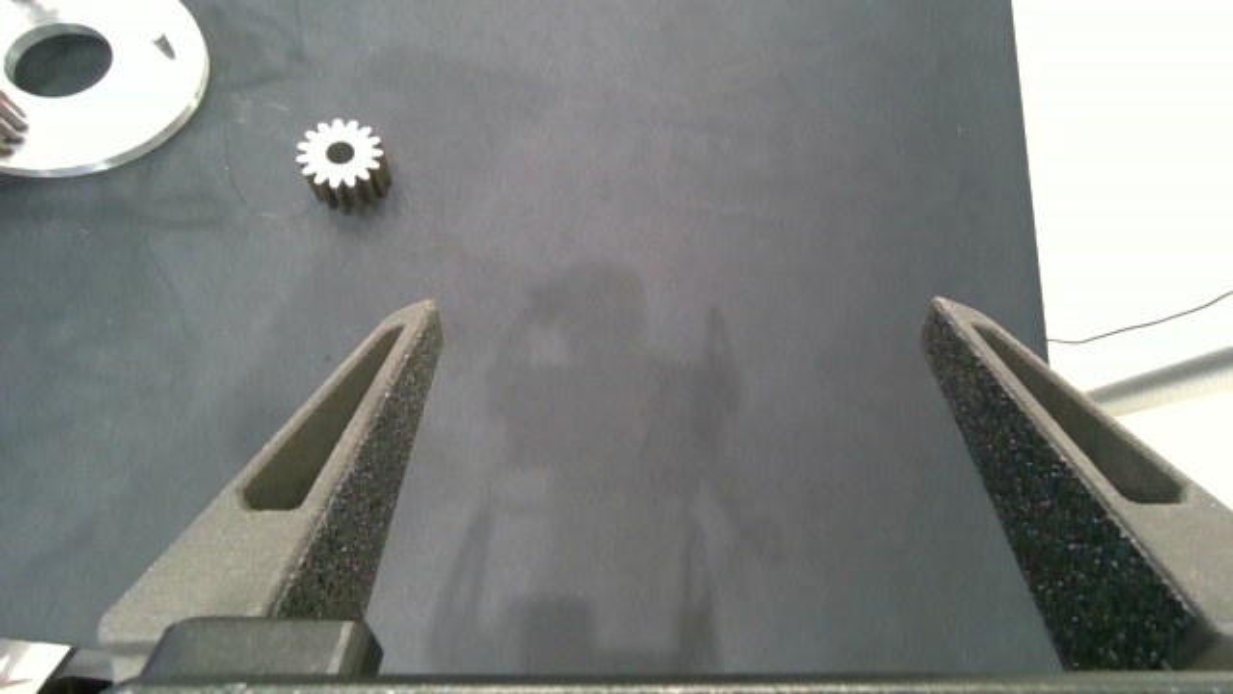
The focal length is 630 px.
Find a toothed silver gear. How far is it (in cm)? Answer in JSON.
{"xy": [343, 166], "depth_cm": 32.3}
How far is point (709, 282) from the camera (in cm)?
36.1
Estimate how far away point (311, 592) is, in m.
0.07
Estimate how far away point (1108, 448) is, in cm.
8.7
